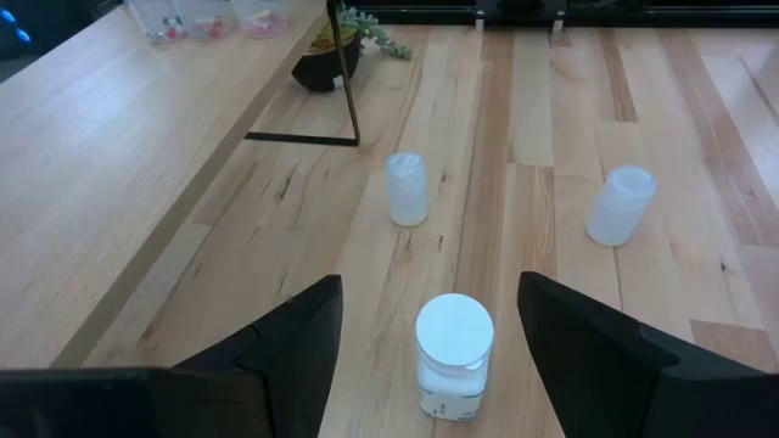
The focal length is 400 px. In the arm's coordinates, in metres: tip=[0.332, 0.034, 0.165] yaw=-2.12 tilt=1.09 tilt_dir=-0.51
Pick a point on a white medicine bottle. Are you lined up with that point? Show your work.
White medicine bottle: pixel (454, 357)
Spot straight below the gripper: below the picture
Error right in the picture ≈ 0.013 m
Error up in the picture ≈ 0.021 m
Picture right, in the arm's axes = (cos(yaw), sin(yaw)) = (cos(-2.12), sin(-2.12)) = (-0.522, -0.853)
Picture up, in the arm's axes = (-sin(yaw), cos(yaw)) = (0.853, -0.522)
Move = error right * picture right + error up * picture up = 0.013 * (-0.522, -0.853) + 0.021 * (0.853, -0.522) = (0.011, -0.022) m
Goal = tip + move = (0.332, 0.034) + (0.011, -0.022) = (0.343, 0.012) m
Distance to move = sqrt(0.011^2 + (-0.022)^2) = 0.025 m
Lined up (within 0.02 m)? 0.025 >= 0.02, so no
